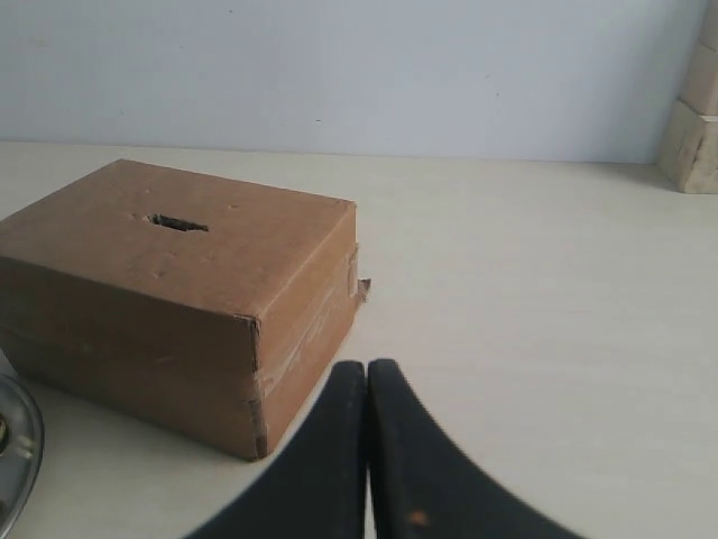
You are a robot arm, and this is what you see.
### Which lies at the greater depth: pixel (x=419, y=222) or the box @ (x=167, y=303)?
Pixel (x=419, y=222)

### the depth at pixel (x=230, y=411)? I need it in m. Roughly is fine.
Approximately 0.31 m

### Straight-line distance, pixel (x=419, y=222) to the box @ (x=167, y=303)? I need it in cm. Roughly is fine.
Approximately 32 cm

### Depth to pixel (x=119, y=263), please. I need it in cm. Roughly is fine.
Approximately 31 cm

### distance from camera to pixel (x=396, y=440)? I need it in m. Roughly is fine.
Approximately 0.08 m

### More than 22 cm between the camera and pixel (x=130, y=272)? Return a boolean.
True

